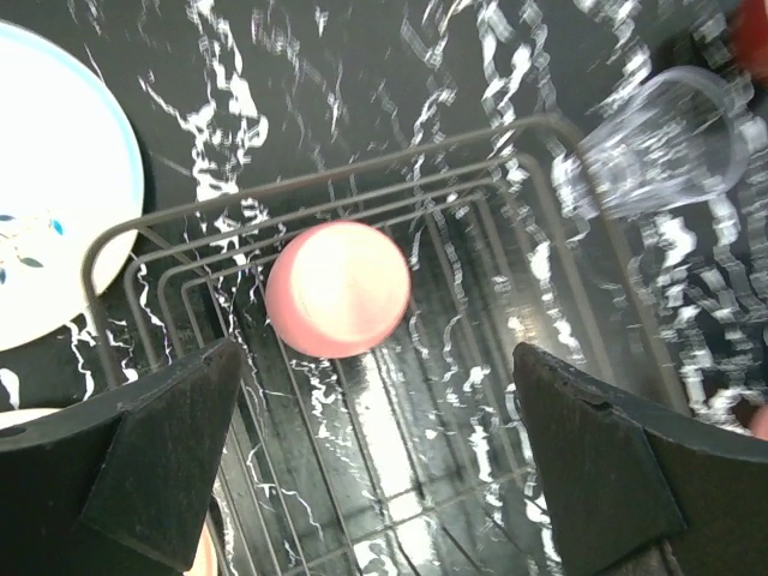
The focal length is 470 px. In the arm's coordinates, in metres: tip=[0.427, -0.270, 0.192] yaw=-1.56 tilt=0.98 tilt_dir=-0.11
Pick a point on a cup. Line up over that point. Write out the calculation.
Cup: pixel (339, 288)
Spot straight below the gripper: (356, 349)
Gap right in the image ≈ -0.009 m
Gap up in the image ≈ 0.025 m
Image right, in the arm's axes = (cos(yaw), sin(yaw)) = (cos(-1.56), sin(-1.56)) = (0.011, -1.000)
Image up, in the arm's axes = (-sin(yaw), cos(yaw)) = (1.000, 0.011)
Move = gap right × image right + gap up × image up = -0.009 × (0.011, -1.000) + 0.025 × (1.000, 0.011) = (0.025, 0.009) m
Target = tip + move = (0.427, -0.270) + (0.025, 0.009) = (0.452, -0.261) m
Distance to move = √(0.025² + 0.009²) = 0.027 m
Lined up before moving (within 0.02 m)? 0.027 ≥ 0.02, so no
